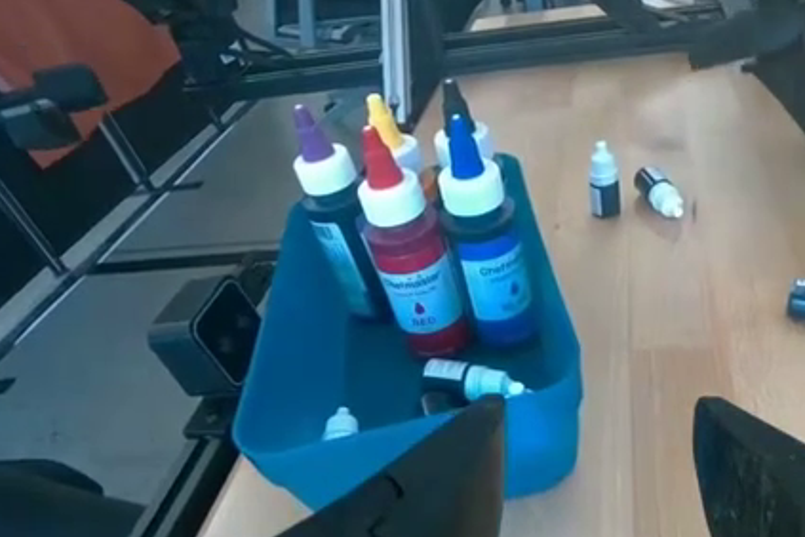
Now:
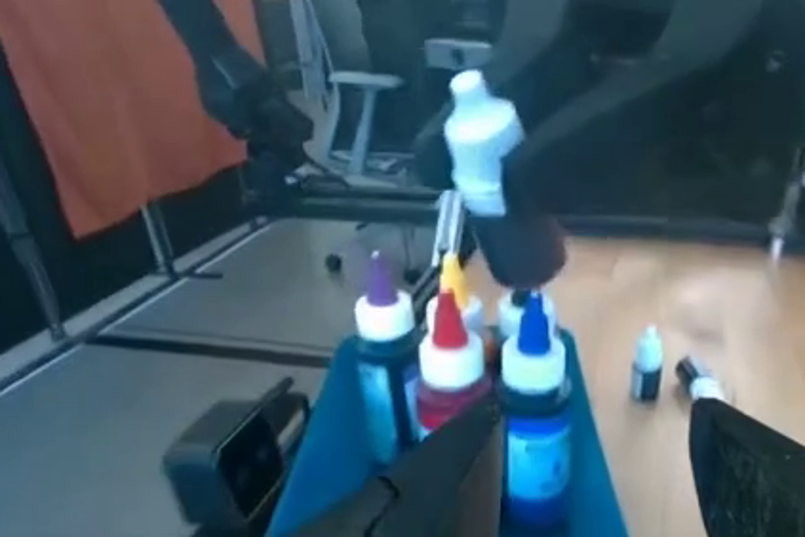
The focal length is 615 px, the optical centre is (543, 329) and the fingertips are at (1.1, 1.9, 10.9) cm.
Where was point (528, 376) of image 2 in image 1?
[468, 200]
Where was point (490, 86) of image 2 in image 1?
out of view
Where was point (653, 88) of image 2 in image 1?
out of view
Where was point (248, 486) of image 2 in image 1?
[233, 353]
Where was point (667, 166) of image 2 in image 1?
out of view
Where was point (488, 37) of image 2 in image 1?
out of view
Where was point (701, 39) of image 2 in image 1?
out of view
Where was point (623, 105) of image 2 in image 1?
out of view
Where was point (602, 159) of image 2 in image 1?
out of view
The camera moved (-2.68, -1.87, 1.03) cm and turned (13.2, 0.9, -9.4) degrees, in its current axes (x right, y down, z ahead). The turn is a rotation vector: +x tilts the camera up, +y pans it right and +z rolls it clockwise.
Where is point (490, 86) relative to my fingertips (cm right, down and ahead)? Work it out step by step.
Match in image 1: out of view, so can't triangulate
Depth: about 13.2 cm
Right of the camera = (x - centre x) * depth / focal length = (490 - 543) * 13.2 / 615 = -1.1 cm
Down from the camera = (y - centre y) * depth / focal length = (86 - 329) * 13.2 / 615 = -5.2 cm
Offset = (right, down, depth) - fingertips = (-1.1, -5.2, 13.2) - (1.1, 1.9, 10.9) = (-2.2, -7.1, 2.3) cm
Between the fingers? no
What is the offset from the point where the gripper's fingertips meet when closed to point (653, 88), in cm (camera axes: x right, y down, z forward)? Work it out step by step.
Match in image 1: out of view, so can't triangulate
Depth: about 13.0 cm
Right of the camera = (x - centre x) * depth / focal length = (653 - 543) * 13.0 / 615 = 2.3 cm
Down from the camera = (y - centre y) * depth / focal length = (88 - 329) * 13.0 / 615 = -5.1 cm
Offset = (right, down, depth) - fingertips = (2.3, -5.1, 13.0) - (1.1, 1.9, 10.9) = (1.2, -7.0, 2.1) cm
Between the fingers? no
